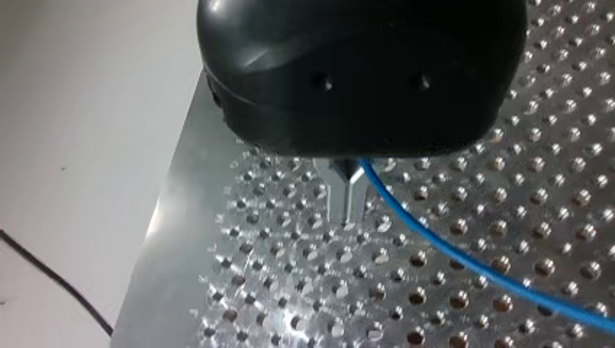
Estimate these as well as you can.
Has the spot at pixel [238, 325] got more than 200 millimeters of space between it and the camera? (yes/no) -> yes
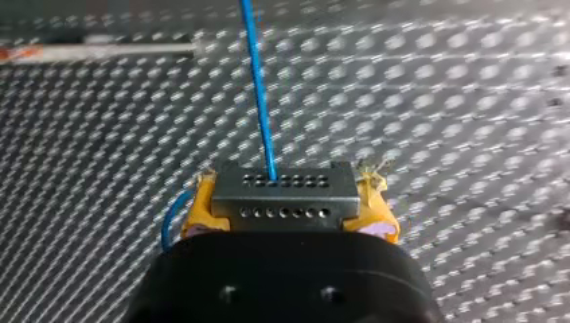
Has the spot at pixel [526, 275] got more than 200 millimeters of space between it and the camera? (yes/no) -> yes
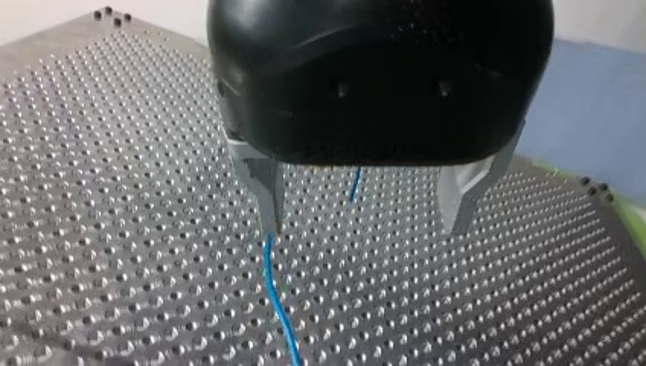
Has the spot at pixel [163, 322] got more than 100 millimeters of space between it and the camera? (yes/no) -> yes
